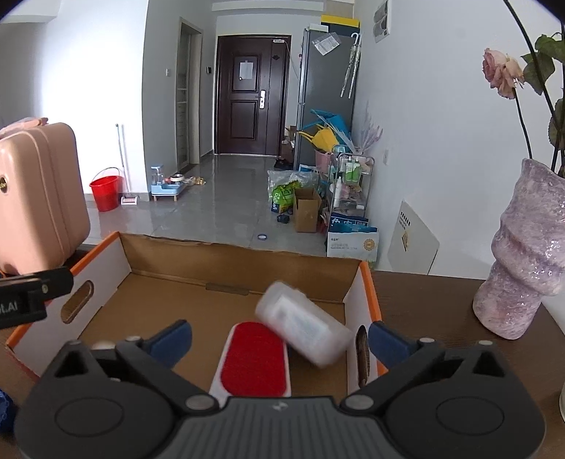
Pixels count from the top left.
The image puts the spot at (450,232) at a depth of 31.1 inches.
Depth-wise, of the spot at (123,95) and the spot at (376,144), the nearer is the spot at (376,144).
In this photo, of the spot at (417,359) and the spot at (316,270), the more distant one is the spot at (316,270).
From the lens, the spot at (331,101) is about 96.5 inches away.
Looking through the camera, the spot at (389,297) is about 13.6 inches away.
The direct distance between the spot at (417,359) and the spot at (123,95) works out to 110.2 inches.
A straight line from the spot at (316,270) to the spot at (331,101) would be 100.8 inches long.
